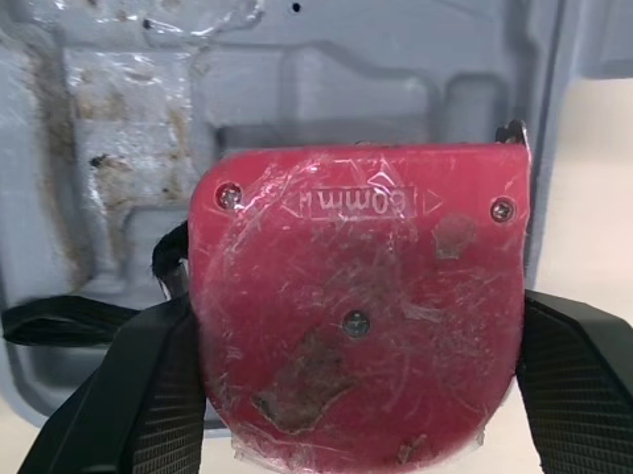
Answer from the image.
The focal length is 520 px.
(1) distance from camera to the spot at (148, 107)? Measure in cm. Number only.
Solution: 11.3
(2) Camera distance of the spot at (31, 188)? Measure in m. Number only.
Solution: 0.110
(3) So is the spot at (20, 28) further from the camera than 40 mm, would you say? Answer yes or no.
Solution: Yes
